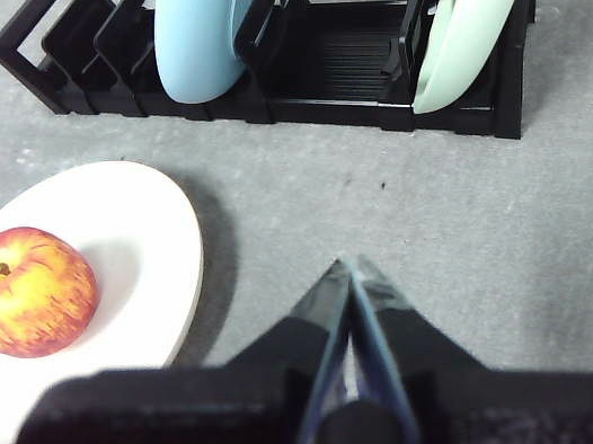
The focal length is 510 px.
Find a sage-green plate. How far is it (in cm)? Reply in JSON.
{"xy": [478, 5], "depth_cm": 21.4}
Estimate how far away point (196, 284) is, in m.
0.301
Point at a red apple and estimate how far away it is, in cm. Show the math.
Pixel: (33, 292)
Endpoints: (41, 229), (41, 356)
Size in pixels = 356 − 229 = 127 px
Physical size ≈ 7.4 cm
Distance from the camera = focal length × physical size / size in pixels = 510 × 7.4 / 127 = 29.7 cm
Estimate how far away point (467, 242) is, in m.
0.296
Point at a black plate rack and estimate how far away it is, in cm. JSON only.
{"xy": [332, 72], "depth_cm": 39.6}
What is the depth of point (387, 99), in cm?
34.0
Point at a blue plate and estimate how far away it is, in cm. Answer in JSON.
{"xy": [213, 0], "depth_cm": 27.6}
